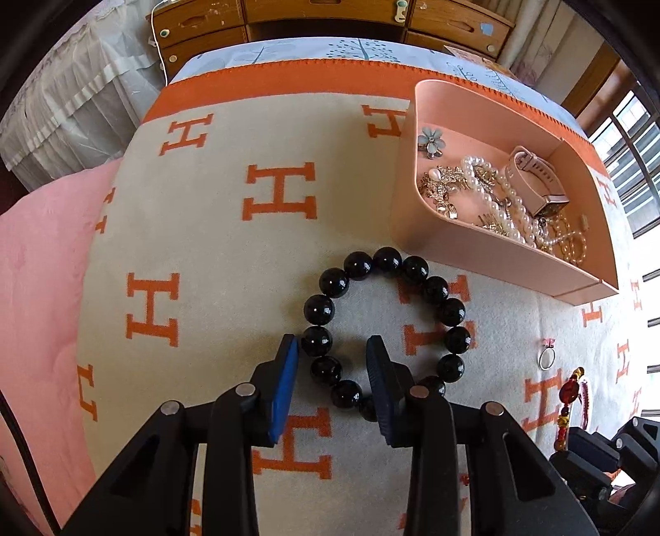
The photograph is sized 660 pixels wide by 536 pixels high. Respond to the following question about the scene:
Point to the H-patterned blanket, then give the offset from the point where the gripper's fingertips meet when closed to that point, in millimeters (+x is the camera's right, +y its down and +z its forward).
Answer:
[198,215], offset (-84, -77, 15)

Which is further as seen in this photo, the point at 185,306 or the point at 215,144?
the point at 215,144

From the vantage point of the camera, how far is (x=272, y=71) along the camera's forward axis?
0.190 m

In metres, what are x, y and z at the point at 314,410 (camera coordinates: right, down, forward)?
(-0.007, 0.067, 0.119)

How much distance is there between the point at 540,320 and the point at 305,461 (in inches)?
6.98

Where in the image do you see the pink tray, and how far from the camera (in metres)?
[417,231], 0.115 metres

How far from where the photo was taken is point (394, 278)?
0.137m

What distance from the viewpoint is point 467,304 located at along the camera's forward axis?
0.438ft

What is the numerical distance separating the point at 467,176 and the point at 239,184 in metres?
0.150

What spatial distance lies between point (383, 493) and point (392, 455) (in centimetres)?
2.8

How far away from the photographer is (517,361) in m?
0.124

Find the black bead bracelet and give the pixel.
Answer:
(386, 330)

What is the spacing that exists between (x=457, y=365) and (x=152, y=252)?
19.6 centimetres

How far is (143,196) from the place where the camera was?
15.1 centimetres

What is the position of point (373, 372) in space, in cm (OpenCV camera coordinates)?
(1.9, 3.9, 10.3)

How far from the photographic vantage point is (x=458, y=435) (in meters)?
0.064

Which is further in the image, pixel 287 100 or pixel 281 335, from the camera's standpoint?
pixel 287 100

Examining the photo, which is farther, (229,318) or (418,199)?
(229,318)

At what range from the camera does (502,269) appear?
4.81 inches

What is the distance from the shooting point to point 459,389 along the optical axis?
121mm
